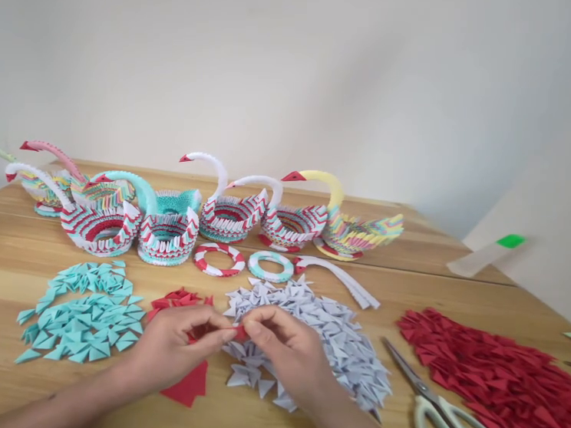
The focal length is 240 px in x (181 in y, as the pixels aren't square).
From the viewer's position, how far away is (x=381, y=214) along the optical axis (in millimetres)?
880

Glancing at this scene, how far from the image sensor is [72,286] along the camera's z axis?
0.922 ft

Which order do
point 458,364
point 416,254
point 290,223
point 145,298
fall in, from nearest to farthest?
point 145,298 → point 458,364 → point 290,223 → point 416,254

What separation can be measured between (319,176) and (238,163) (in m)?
0.274

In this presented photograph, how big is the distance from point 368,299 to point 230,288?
23.4 cm

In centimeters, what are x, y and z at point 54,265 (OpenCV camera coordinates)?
(-37.7, 12.1, 30.4)

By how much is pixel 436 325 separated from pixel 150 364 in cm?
46.2

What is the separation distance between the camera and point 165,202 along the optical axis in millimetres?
497

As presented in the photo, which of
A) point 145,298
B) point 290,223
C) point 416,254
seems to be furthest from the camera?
point 416,254

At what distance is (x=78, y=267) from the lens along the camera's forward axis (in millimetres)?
307

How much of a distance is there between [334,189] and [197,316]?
401 millimetres

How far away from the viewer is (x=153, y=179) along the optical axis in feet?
2.130

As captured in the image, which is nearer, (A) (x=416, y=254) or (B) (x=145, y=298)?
(B) (x=145, y=298)

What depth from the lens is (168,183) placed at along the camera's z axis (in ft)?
2.205

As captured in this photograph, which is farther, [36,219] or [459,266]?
[459,266]

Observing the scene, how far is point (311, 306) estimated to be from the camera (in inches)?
16.79

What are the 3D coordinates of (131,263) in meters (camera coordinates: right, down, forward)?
(-0.264, 0.120, 0.370)

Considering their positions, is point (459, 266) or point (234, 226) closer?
point (234, 226)

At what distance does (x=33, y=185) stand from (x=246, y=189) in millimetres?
528

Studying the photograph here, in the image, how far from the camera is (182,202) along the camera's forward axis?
510 mm

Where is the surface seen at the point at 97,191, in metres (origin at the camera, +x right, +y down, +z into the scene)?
(-0.400, -0.066, 0.429)

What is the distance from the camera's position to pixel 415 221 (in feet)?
3.050

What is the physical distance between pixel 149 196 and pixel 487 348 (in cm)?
57.3
